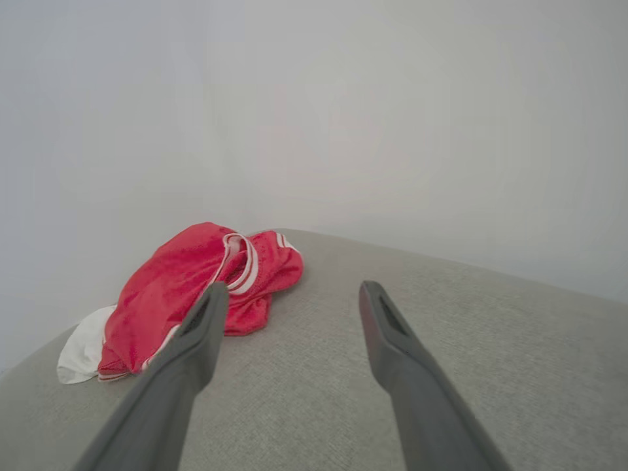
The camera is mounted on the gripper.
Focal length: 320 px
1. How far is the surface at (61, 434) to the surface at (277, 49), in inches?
~24.4 in
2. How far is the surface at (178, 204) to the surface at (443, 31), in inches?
~30.9 in
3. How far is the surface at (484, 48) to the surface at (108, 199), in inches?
~33.1 in
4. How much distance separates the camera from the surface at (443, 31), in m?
~0.400 m
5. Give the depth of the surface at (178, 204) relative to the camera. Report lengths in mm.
~928 mm
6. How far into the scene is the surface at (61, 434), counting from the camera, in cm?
~26.5 cm
